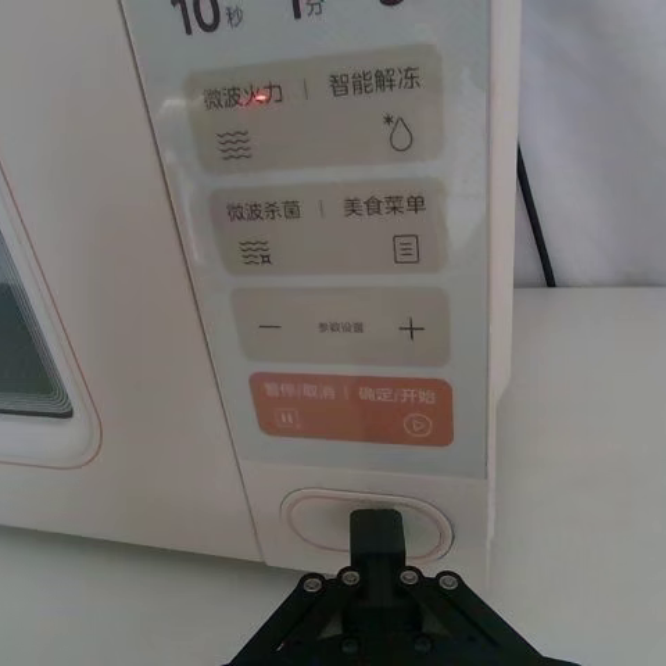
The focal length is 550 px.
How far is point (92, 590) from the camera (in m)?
0.218
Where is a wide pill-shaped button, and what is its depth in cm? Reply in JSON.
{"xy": [317, 525], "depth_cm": 18.1}
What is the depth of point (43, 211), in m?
0.149
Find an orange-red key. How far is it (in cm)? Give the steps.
Pixel: (351, 411)
Edges: (254, 405), (451, 413)
Span in pixels = √((451 − 254)² + (413 − 405)²) = 197 px
Physical span ≈ 5.7 cm
Distance = focal length × physical span ÷ span in pixels = 550 × 5.7 ÷ 197 = 15.9 cm
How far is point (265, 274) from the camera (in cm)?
14.0
